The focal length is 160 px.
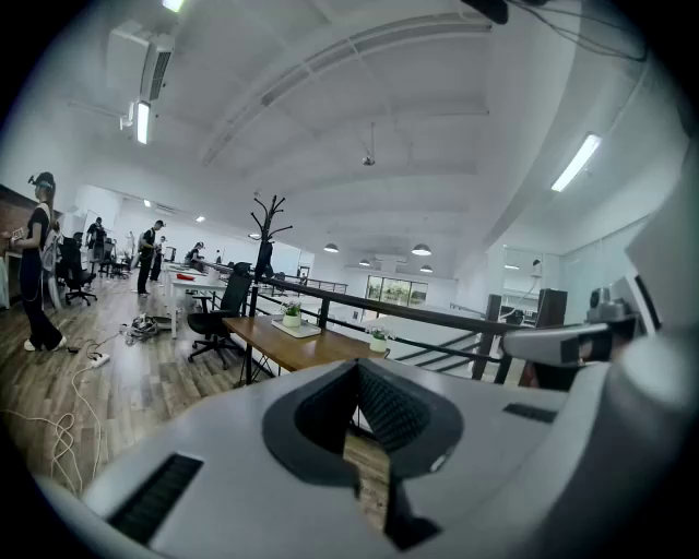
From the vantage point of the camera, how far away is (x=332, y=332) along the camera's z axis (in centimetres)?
119.5

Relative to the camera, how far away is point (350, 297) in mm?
1277

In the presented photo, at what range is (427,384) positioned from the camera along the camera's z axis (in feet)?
0.222
